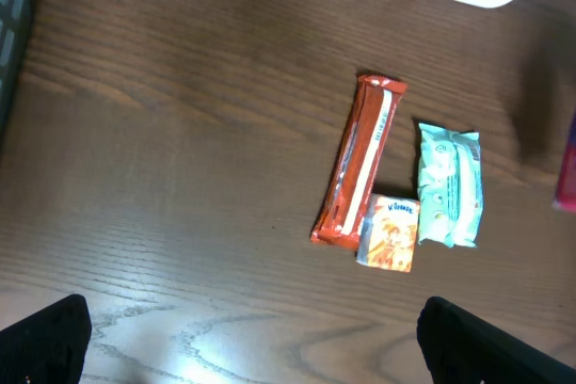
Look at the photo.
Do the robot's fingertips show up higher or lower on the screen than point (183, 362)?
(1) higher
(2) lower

1

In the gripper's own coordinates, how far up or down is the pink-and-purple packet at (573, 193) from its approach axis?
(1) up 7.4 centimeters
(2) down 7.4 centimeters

2

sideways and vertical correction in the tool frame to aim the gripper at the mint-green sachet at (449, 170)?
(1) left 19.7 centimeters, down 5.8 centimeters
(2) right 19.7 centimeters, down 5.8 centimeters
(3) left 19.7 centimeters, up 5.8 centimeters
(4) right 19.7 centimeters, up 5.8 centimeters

2

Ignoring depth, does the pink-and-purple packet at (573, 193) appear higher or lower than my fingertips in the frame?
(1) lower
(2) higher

2

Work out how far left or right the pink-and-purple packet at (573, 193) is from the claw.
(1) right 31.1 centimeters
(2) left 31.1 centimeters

1

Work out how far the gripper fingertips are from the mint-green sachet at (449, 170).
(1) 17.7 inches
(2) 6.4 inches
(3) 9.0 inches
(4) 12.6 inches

4

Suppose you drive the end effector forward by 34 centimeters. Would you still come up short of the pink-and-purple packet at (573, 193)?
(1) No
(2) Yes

1

